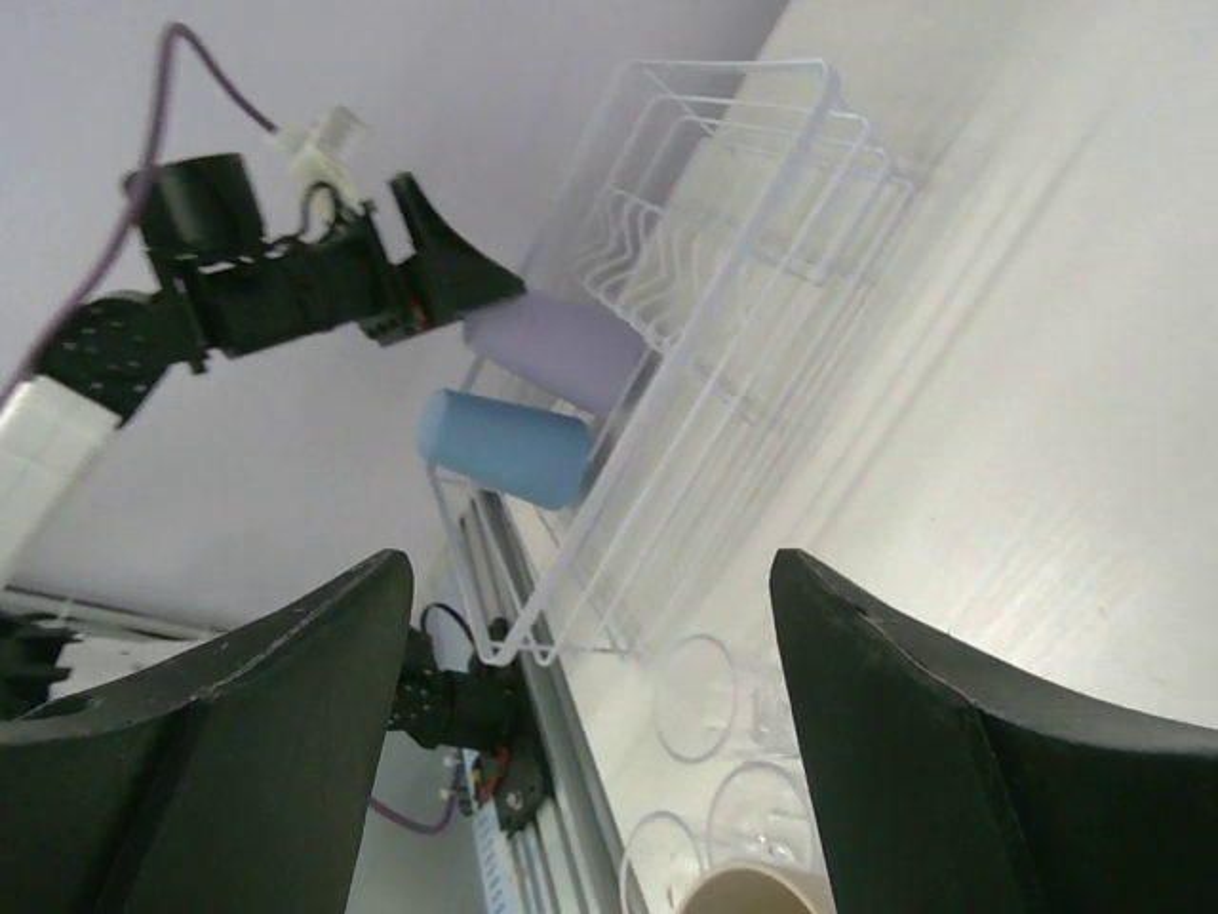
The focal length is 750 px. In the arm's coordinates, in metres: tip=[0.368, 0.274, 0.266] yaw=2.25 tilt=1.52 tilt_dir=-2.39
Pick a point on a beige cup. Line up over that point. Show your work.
Beige cup: pixel (746, 886)
Where the gripper would land: (1121, 753)
Error right in the picture ~ -0.094 m
Error up in the picture ~ -0.042 m
Picture right, in the arm's axes = (cos(yaw), sin(yaw)) = (cos(2.25), sin(2.25)) = (-0.628, 0.778)
Picture up, in the arm's axes = (-sin(yaw), cos(yaw)) = (-0.778, -0.628)
Move = error right * picture right + error up * picture up = -0.094 * (-0.628, 0.778) + (-0.042) * (-0.778, -0.628) = (0.092, -0.047) m
New position = tip + move = (0.368, 0.274) + (0.092, -0.047) = (0.460, 0.227) m
Distance to move = sqrt(0.092**2 + (-0.047)**2) = 0.103 m
Already lined up (within 0.02 m)? 0.103 >= 0.02, so no
